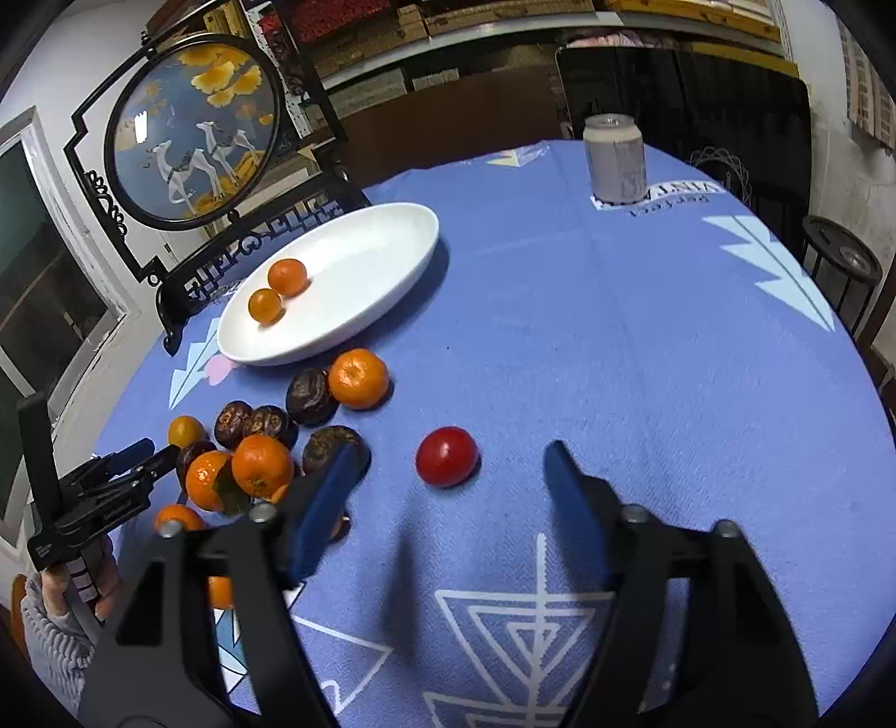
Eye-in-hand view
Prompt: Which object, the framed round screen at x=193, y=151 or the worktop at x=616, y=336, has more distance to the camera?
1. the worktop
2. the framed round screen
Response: 2.

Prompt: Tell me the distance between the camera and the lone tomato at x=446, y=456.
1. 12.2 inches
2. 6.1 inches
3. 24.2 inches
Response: 2.

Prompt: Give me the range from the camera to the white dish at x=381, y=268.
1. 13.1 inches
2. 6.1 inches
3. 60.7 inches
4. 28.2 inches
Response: 1.

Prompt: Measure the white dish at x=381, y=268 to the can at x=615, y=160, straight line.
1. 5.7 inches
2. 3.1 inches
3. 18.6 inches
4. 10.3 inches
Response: 4.

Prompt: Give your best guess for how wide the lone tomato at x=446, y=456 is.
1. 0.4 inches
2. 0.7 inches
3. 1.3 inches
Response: 3.

